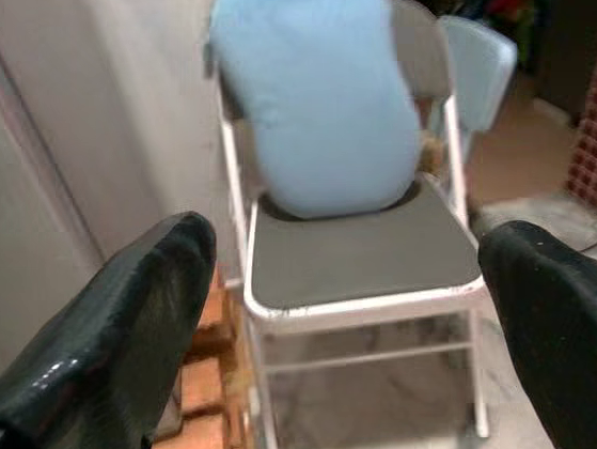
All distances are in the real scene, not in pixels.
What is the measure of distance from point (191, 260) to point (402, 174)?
0.761 metres

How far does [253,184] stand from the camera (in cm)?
88.2

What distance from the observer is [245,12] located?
72.7cm

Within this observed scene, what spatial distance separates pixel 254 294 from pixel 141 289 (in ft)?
2.134

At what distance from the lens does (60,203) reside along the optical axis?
0.510m

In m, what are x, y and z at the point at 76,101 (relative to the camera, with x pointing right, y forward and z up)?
(-0.429, 0.838, 0.238)

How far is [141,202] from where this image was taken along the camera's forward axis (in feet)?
3.100

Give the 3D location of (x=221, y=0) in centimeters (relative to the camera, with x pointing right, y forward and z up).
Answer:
(-13.3, 74.0, 38.8)

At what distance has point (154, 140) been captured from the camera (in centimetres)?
92.6

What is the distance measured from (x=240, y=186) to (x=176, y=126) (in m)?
0.211

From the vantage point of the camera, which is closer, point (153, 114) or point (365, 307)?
point (365, 307)

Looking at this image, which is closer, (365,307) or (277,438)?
(365,307)

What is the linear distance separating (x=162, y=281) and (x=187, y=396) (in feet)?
2.741

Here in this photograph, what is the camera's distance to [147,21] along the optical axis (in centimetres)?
82.3

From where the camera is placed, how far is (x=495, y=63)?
2.743 ft

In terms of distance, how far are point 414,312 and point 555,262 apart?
607mm

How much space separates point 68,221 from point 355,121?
48.3cm

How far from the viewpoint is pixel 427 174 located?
916 mm

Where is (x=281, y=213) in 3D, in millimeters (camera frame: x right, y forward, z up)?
(-34, 881, 23)

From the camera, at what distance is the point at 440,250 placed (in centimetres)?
72.9
